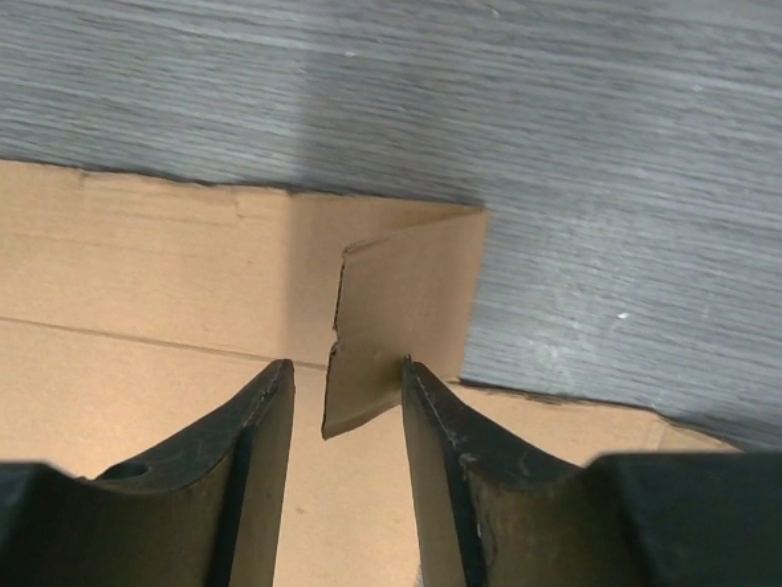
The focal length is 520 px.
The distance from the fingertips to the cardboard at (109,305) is 9.2 centimetres.
